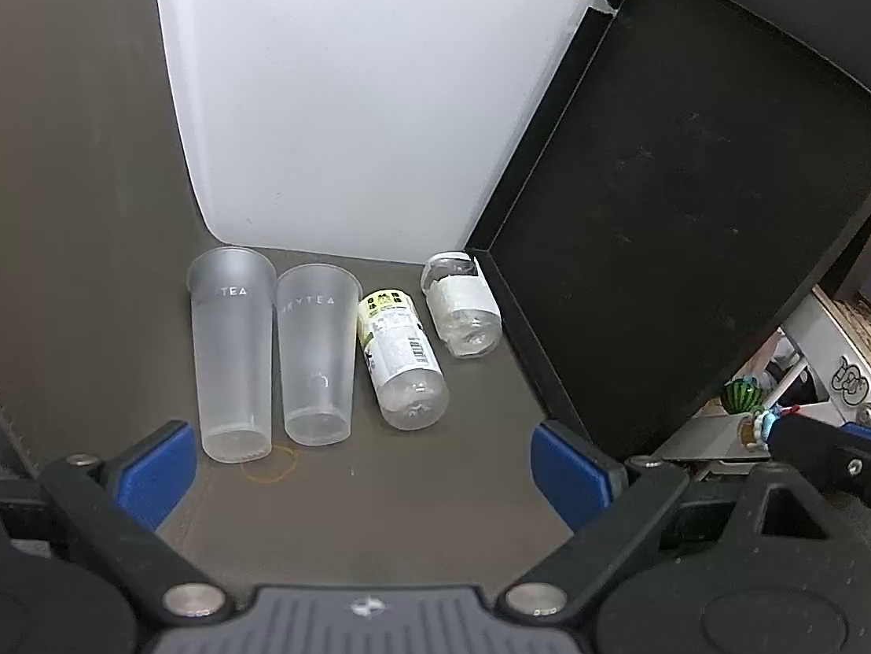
the frosted tumbler at pixel (229, 280) span across: 6.4 centimetres
sensor-to-frosted tumbler at pixel (229, 280) distance: 49.5 centimetres
